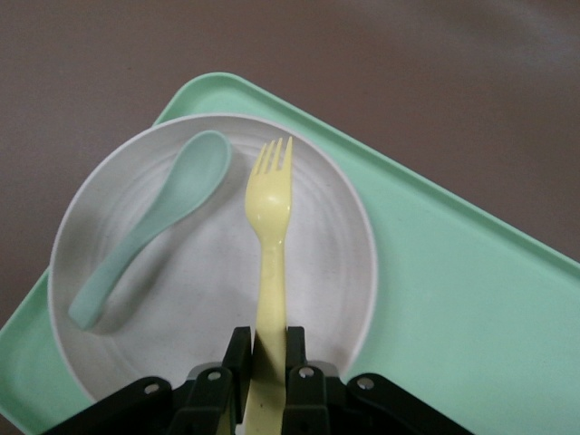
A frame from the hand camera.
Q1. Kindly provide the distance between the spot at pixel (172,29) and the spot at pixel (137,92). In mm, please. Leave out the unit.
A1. 60

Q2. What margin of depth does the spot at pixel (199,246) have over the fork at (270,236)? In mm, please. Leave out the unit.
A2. 63

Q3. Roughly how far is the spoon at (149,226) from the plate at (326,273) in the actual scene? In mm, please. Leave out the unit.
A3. 114

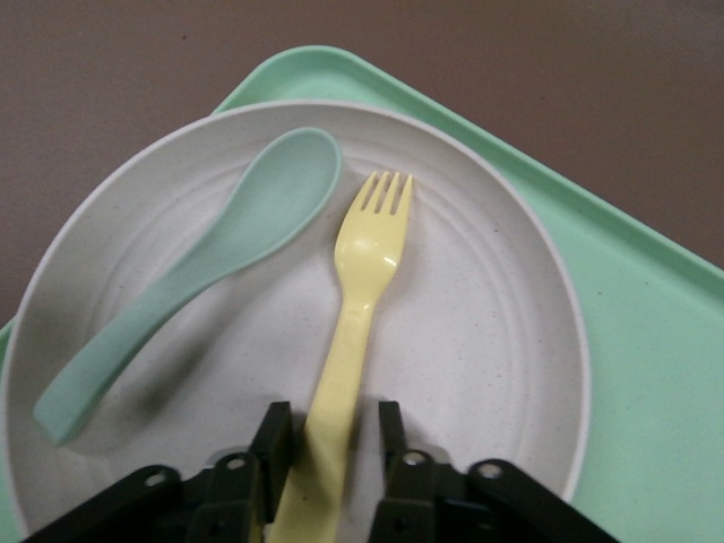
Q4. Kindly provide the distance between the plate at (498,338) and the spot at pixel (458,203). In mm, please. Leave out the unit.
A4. 55

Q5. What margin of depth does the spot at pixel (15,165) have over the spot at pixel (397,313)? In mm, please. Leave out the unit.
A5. 39

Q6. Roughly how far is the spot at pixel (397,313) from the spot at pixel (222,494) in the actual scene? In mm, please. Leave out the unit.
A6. 89

